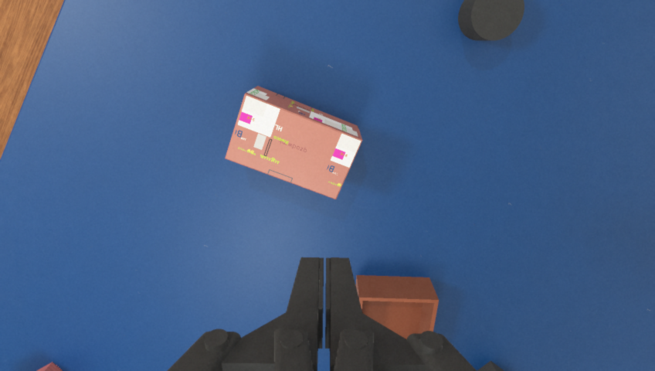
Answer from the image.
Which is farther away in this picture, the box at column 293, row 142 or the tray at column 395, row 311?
tray
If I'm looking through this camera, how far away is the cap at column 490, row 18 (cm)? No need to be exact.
22
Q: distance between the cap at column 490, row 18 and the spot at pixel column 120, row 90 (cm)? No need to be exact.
26
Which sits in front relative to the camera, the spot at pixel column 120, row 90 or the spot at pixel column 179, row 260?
spot at pixel column 120, row 90
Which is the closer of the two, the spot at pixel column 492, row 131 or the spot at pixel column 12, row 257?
spot at pixel column 492, row 131
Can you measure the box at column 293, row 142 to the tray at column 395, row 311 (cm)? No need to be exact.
20
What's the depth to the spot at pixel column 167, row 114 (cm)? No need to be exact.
27
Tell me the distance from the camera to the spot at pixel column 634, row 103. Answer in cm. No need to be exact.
27
